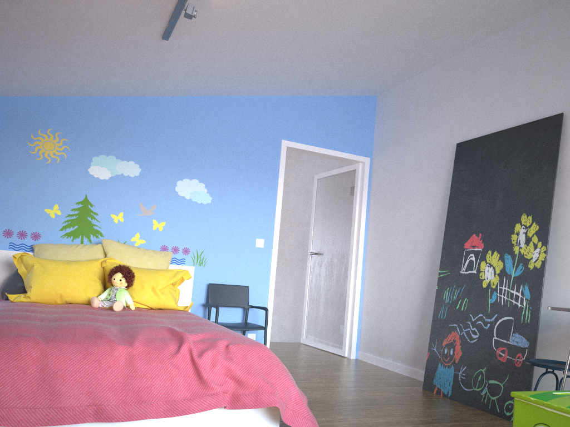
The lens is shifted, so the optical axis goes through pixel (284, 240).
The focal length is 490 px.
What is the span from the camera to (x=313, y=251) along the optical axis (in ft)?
19.5

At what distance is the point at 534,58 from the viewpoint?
3522mm

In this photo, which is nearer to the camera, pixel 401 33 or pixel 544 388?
pixel 544 388

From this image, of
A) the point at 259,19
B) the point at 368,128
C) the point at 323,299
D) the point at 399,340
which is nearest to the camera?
the point at 259,19

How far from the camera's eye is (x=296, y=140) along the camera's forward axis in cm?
493

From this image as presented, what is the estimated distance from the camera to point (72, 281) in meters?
3.41

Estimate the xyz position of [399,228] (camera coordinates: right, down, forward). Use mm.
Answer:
(1102, -119, 4727)

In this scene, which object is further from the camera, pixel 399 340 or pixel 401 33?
pixel 399 340

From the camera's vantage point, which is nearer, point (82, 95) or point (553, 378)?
point (553, 378)

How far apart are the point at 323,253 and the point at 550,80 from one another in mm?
3021

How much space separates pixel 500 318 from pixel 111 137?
3.38 m

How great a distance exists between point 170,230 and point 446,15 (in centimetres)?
277

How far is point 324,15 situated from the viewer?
123 inches

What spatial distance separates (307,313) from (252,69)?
302 centimetres

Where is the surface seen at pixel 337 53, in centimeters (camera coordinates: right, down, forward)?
(41, -147, 387)

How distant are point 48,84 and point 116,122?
0.61 m

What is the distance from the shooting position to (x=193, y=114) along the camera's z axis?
451 centimetres

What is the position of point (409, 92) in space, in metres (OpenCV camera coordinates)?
(1.22, -1.45, 4.82)

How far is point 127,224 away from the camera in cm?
424

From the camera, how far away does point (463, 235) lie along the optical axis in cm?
381

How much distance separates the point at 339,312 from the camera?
534 cm

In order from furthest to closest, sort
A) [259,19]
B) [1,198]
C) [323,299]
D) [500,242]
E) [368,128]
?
[323,299], [368,128], [1,198], [500,242], [259,19]

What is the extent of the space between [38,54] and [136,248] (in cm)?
156
